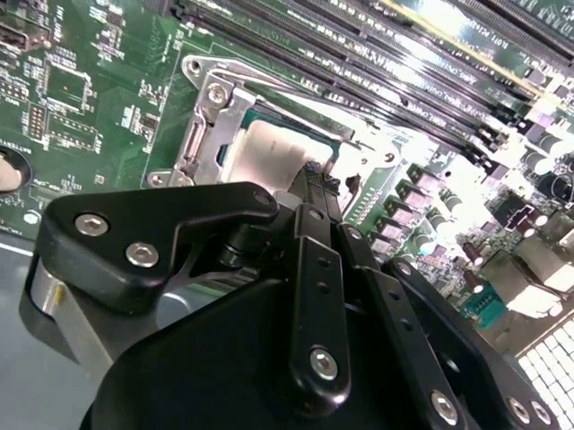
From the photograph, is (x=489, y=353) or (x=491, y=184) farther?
(x=491, y=184)

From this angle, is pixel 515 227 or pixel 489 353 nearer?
pixel 489 353

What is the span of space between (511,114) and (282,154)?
3.78 inches

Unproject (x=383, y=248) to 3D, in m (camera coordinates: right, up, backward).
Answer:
(0.052, -0.019, -0.188)

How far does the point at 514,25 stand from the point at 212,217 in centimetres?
13.5

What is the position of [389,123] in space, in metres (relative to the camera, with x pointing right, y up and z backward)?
(0.046, 0.039, -0.156)

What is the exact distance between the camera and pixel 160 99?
149 millimetres

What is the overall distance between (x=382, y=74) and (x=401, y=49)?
1.1 centimetres

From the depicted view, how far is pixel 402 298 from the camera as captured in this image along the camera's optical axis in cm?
9.3

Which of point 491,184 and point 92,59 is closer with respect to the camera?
point 92,59

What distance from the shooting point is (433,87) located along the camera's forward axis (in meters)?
0.147

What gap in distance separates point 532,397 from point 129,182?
0.168 m

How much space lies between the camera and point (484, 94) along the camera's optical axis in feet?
0.485

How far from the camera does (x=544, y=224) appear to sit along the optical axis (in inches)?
7.39

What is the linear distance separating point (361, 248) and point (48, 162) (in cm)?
14.6

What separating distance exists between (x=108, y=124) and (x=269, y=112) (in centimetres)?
7.1

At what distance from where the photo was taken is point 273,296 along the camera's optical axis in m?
0.082

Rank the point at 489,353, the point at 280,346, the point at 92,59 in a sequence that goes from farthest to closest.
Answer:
the point at 92,59 → the point at 489,353 → the point at 280,346

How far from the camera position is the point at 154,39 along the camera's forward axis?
13.6 centimetres

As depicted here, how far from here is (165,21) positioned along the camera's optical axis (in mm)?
133

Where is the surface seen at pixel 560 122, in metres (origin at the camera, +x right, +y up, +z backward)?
(0.124, 0.041, -0.158)

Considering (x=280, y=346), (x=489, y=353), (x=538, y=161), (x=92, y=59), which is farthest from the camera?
(x=538, y=161)

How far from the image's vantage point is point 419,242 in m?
0.188
